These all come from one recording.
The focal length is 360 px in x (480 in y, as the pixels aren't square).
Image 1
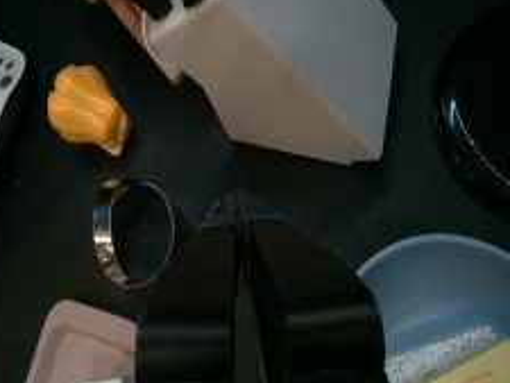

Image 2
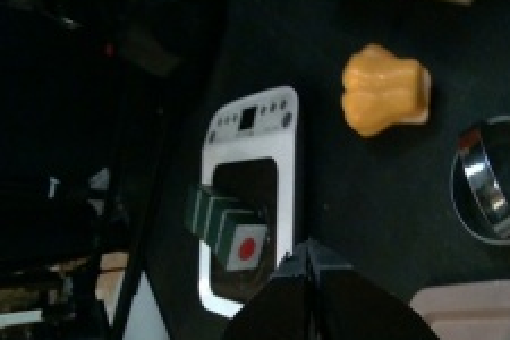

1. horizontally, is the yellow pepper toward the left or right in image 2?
Right
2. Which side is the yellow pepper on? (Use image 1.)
Left
